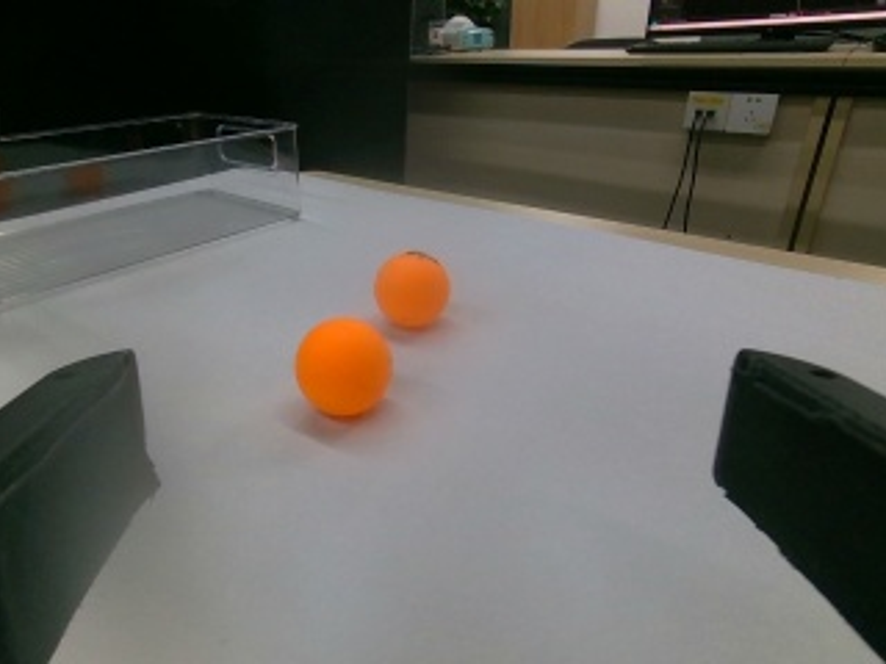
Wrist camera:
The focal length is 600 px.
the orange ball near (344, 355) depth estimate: 0.230 m
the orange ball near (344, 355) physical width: 0.037 m
